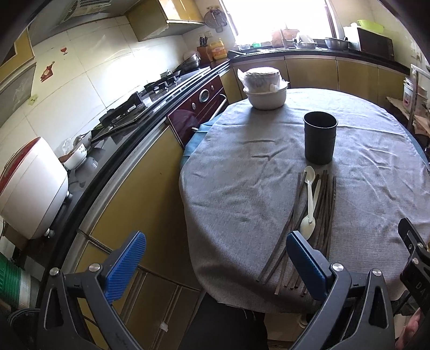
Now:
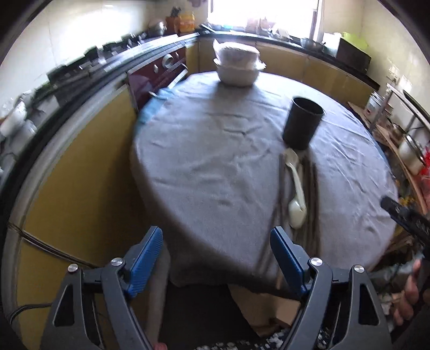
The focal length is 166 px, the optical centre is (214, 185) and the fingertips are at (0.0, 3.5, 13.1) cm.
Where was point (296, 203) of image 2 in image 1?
[306, 217]
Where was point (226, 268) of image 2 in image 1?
[238, 273]
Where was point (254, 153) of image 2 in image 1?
[276, 175]
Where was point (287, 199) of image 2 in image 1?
[300, 215]
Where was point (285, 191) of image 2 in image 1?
[299, 208]
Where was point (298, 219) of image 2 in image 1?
[307, 233]
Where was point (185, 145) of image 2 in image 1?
[219, 173]
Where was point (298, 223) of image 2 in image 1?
[307, 236]
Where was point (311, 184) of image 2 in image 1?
[326, 198]
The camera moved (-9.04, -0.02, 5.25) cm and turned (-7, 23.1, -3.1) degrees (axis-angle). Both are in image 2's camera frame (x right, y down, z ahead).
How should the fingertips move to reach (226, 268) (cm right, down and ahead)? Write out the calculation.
In image 1: (238, 273)
Lens distortion: significant, but it mostly cancels in the depth
With the camera's turn undone = (238, 273) rotated by (7, -23.1, 3.1) degrees = (166, 250)
Shift in x = 166 - 226 = -60 px
Pixels from centre = 166 - 214 = -48 px
Depth = (focal length * move right - pixels from centre * move ahead) / shift = (166 * (-9.04) - (-48) * 5.25) / (-60) = (-1500.64 - (-252)) / (-60) = -1248.64 / (-60) = 20.8 cm
Right of the camera: about 1.6 cm
Down from the camera: about 11.5 cm
Offset = (right, down, depth) - fingertips = (1.6, 11.5, 20.8) - (0.0, 3.5, 13.1) = (1.6, 8.0, 7.7) cm
Is that point where the fingertips would close? no
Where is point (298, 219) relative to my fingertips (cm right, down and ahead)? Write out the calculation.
In image 1: (307, 233)
Lens distortion: significant, but it mostly cancels in the depth
With the camera's turn undone = (307, 233) rotated by (7, -23.1, 3.1) degrees = (229, 210)
Shift in x = 229 - 298 = -69 px
Pixels from centre = 229 - 214 = 15 px
Depth = (focal length * move right - pixels from centre * move ahead) / shift = (166 * (-9.04) - 15 * 5.25) / (-69) = (-1500.64 - 78.75) / (-69) = -1579.39 / (-69) = 22.9 cm
Right of the camera: about 13.0 cm
Down from the camera: about 5.4 cm
Offset = (right, down, depth) - fingertips = (13.0, 5.4, 22.9) - (0.0, 3.5, 13.1) = (13.0, 1.9, 9.8) cm
Is that point where the fingertips would close? no
